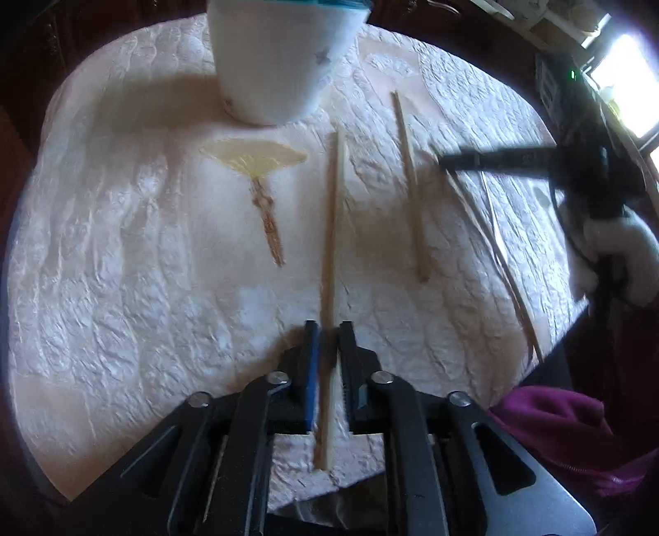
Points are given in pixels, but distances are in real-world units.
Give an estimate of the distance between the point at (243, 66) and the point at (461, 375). approx 10.6 in
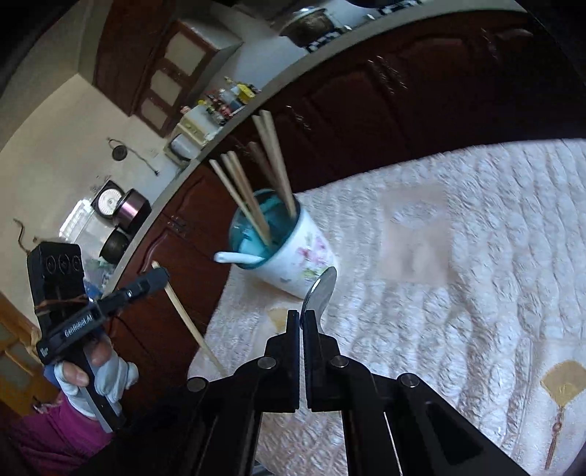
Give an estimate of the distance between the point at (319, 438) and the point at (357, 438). approx 8.9 in
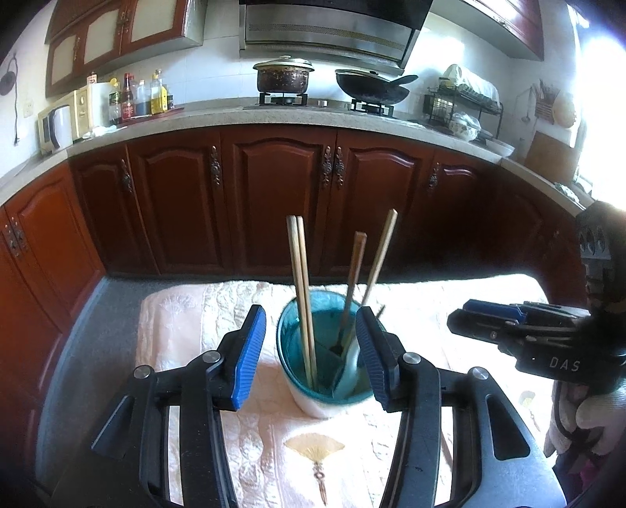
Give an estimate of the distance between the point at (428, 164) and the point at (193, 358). approx 38.2 in
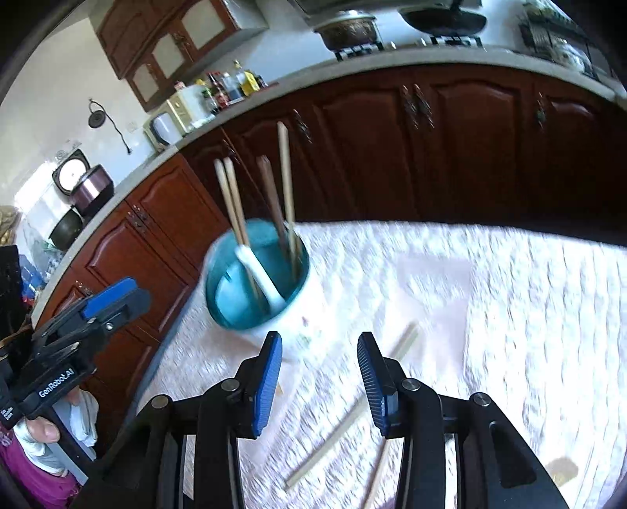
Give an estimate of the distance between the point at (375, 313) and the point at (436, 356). approx 3.8 in
